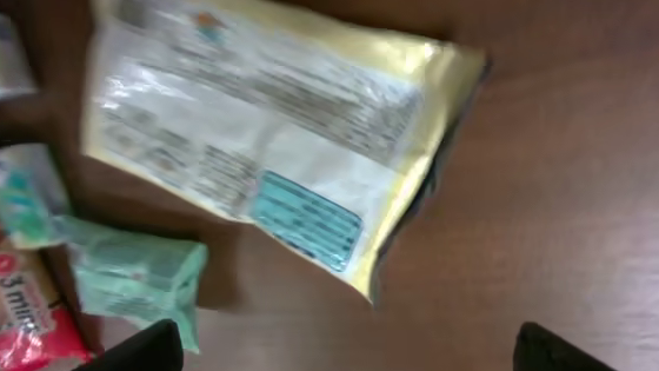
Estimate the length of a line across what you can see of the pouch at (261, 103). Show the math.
Actual size ≈ 21.3 cm
Opposite edges: (95, 30), (434, 180)
Size in pixels = √((434 - 95)² + (180 - 30)²) = 371 px
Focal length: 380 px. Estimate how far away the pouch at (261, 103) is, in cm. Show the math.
Depth = focal length · actual size / size in pixels = 380 · 21.3 / 371 = 21.8 cm
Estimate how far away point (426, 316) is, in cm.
23.7
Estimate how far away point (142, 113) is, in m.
0.220
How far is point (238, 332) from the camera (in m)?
0.289
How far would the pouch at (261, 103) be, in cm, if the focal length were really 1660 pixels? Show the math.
Depth = focal length · actual size / size in pixels = 1660 · 21.3 / 371 = 95.3 cm
